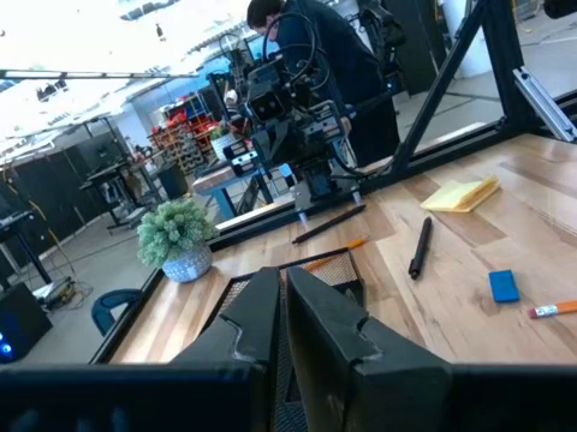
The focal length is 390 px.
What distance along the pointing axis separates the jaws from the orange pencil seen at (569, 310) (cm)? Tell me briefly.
Approx. 17.3 centimeters.
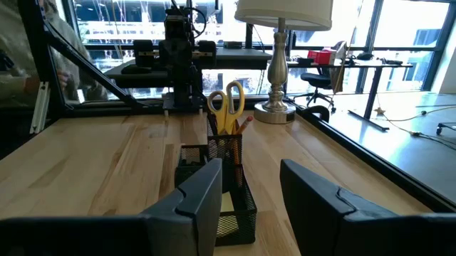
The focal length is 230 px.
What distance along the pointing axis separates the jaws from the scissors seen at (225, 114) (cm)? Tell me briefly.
Approx. 29.4 centimeters.
